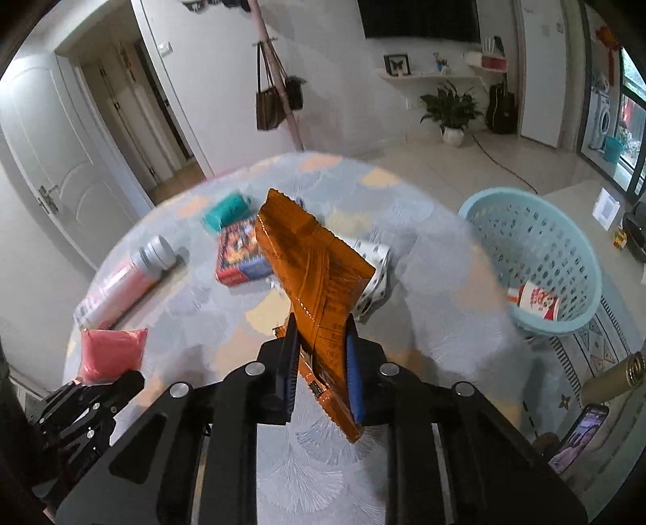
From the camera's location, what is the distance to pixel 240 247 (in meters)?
0.212

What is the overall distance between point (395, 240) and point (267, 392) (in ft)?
0.538

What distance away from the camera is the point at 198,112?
1259 mm

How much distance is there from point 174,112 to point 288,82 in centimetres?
80.1

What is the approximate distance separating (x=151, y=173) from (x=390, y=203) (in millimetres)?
3293

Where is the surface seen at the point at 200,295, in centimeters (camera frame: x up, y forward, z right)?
(-3.1, 22.1, -11.9)

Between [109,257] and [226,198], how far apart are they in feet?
0.935

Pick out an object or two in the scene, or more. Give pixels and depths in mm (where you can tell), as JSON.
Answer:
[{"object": "light blue basket", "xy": [537, 259]}, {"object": "phone", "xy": [577, 438]}, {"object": "orange snack wrapper", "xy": [315, 275], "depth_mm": 106}]

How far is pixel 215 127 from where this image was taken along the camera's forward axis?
1376 millimetres

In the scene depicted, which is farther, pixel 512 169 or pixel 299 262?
pixel 512 169

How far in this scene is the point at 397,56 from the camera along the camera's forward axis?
48.61 inches

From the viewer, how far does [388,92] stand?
4.765ft

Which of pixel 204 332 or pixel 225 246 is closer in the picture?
pixel 204 332

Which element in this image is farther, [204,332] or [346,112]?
[346,112]

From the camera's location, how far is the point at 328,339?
96mm

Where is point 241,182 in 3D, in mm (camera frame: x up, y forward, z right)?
(114, 329, -116)

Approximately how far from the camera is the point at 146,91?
1840 mm

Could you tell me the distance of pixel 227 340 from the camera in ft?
0.604
